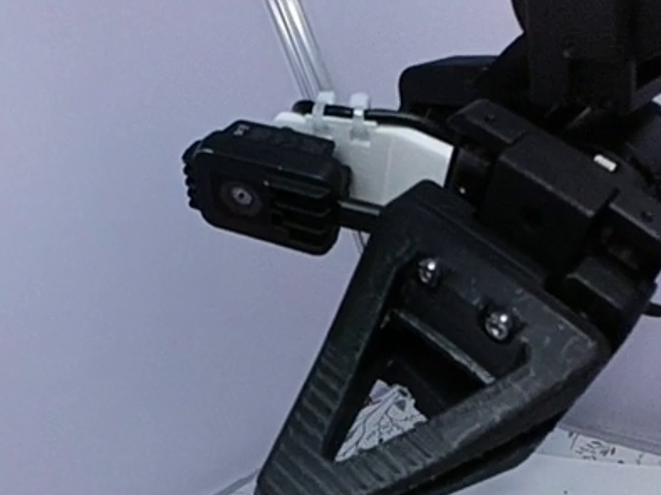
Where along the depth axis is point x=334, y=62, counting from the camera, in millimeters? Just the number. 713
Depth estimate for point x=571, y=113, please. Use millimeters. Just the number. 185
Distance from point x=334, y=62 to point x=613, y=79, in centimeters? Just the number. 59.3
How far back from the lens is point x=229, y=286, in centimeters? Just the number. 69.1
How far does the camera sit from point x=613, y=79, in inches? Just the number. 6.1
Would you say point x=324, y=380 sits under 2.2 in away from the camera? no
